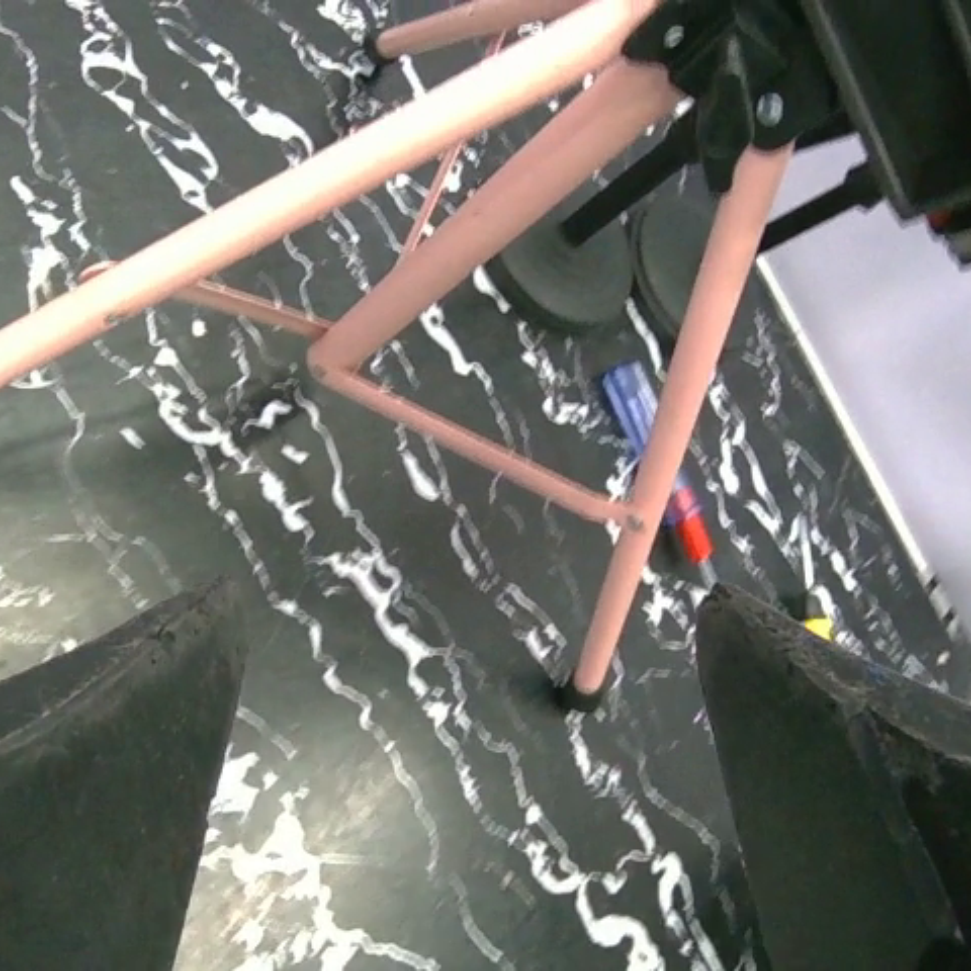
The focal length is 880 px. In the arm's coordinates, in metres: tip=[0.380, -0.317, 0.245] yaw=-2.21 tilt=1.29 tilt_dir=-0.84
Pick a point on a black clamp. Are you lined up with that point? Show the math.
Black clamp: at (733, 49)
Going straight down, the gripper lands at: (127, 711)
Offset right in the picture: about 0.040 m
Offset up in the picture: about 0.114 m
Picture right, in the arm's axes = (cos(yaw), sin(yaw)) = (cos(-2.21), sin(-2.21)) = (-0.597, -0.803)
Picture up, in the arm's axes = (-sin(yaw), cos(yaw)) = (0.803, -0.597)
Move = offset right * picture right + offset up * picture up = 0.040 * (-0.597, -0.803) + 0.114 * (0.803, -0.597) = (0.068, -0.100) m
Goal = tip + move = (0.380, -0.317) + (0.068, -0.100) = (0.448, -0.417) m
Length of the move = sqrt(0.068^2 + (-0.100)^2) = 0.121 m
Lined up (within 0.02 m)? 0.121 >= 0.02, so no
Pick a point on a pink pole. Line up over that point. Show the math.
Pink pole: at (666, 456)
Going straight down, the gripper lands at: (127, 711)
Offset right in the picture: about 0.125 m
Offset up in the picture: about 0.079 m
Picture right, in the arm's axes = (cos(yaw), sin(yaw)) = (cos(-2.21), sin(-2.21)) = (-0.597, -0.803)
Picture up, in the arm's axes = (-sin(yaw), cos(yaw)) = (0.803, -0.597)
Move = offset right * picture right + offset up * picture up = 0.125 * (-0.597, -0.803) + 0.079 * (0.803, -0.597) = (-0.011, -0.148) m
Goal = tip + move = (0.380, -0.317) + (-0.011, -0.148) = (0.369, -0.465) m
Length of the move = sqrt((-0.011)^2 + (-0.148)^2) = 0.148 m
Lined up to begin with (within 0.02 m)? 0.148 >= 0.02, so no
